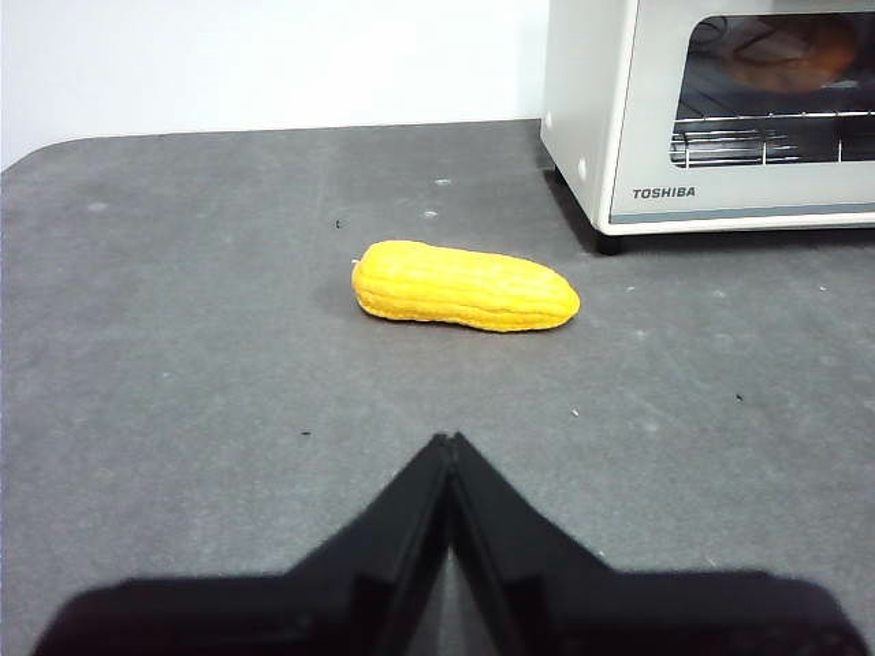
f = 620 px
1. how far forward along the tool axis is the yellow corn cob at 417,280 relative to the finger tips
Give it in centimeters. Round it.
24 cm
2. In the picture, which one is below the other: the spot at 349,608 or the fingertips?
the spot at 349,608
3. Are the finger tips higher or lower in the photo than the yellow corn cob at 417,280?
lower
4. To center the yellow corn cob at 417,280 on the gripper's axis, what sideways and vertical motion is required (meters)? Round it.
0.02 m to the left, 0.03 m down
